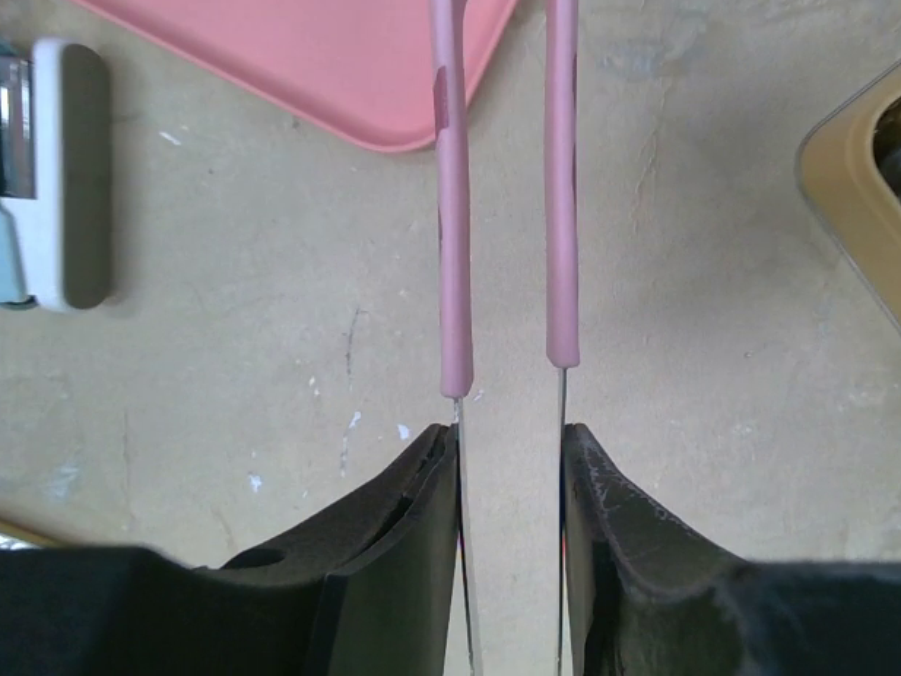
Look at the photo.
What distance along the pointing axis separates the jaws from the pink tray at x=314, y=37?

Still 0.175 m.

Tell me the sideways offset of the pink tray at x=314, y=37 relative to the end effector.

My estimate is 0.085 m to the left.

